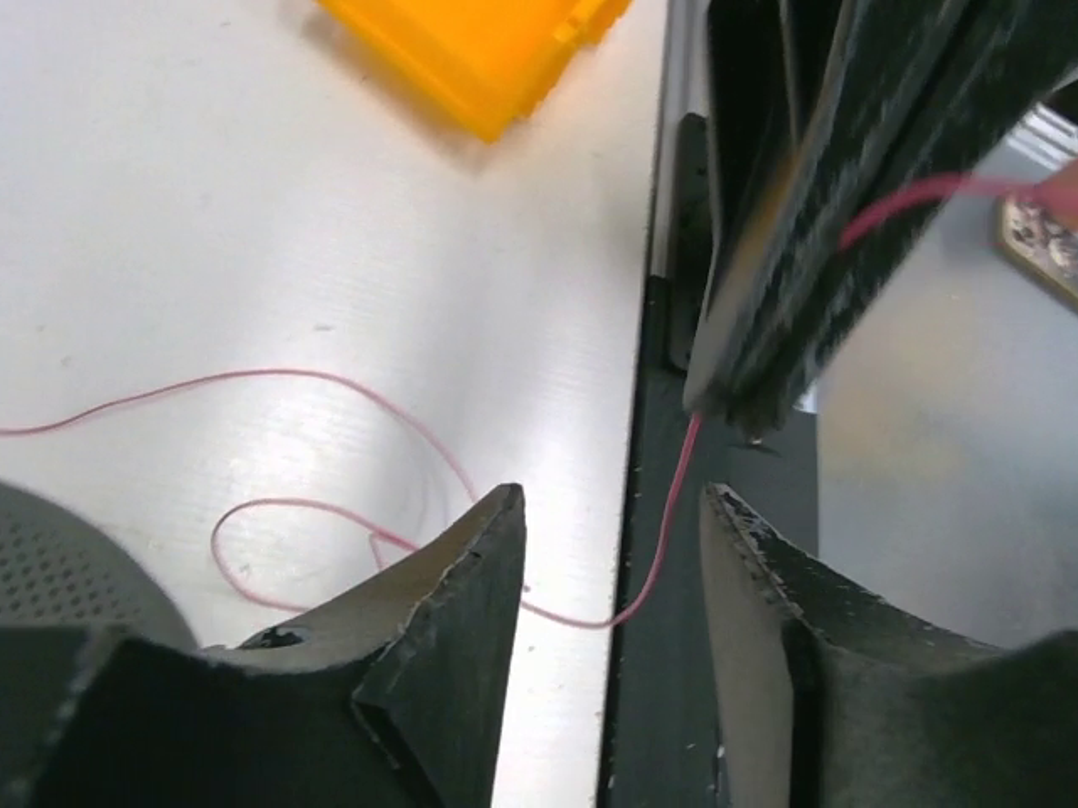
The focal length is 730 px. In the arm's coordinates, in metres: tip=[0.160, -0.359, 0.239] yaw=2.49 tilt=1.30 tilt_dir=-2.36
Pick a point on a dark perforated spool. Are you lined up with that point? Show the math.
Dark perforated spool: at (7, 563)
Where the gripper would land, going straight down: (395, 617)
Gap right in the picture ≈ -0.129 m
Gap up in the picture ≈ 0.001 m
Picture right, in the arm's axes = (cos(yaw), sin(yaw)) = (cos(2.49), sin(2.49)) = (-0.795, 0.606)
Picture up, in the arm's axes = (-sin(yaw), cos(yaw)) = (-0.606, -0.795)
Move = gap right × picture right + gap up × picture up = -0.129 × (-0.795, 0.606) + 0.001 × (-0.606, -0.795) = (0.102, -0.079) m
Goal = tip + move = (0.160, -0.359) + (0.102, -0.079) = (0.262, -0.438) m
Length of the move = √(0.102² + (-0.079)²) = 0.129 m
Lined up (within 0.02 m)? 0.129 ≥ 0.02, so no
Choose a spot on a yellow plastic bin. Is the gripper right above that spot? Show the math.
Yellow plastic bin: at (469, 68)
Where the gripper would land, going straight down: (395, 617)
Gap right in the picture ≈ -0.008 m (measured parallel to the ground, though from here the point appears right of the landing spot)
Gap up in the picture ≈ 0.272 m
Picture right, in the arm's axes = (cos(yaw), sin(yaw)) = (cos(2.49), sin(2.49)) = (-0.795, 0.606)
Picture up, in the arm's axes = (-sin(yaw), cos(yaw)) = (-0.606, -0.795)
Move = gap right × picture right + gap up × picture up = -0.008 × (-0.795, 0.606) + 0.272 × (-0.606, -0.795) = (-0.158, -0.221) m
Goal = tip + move = (0.160, -0.359) + (-0.158, -0.221) = (0.002, -0.580) m
Length of the move = √((-0.158)² + (-0.221)²) = 0.272 m
Lined up (within 0.02 m)? 0.272 ≥ 0.02, so no
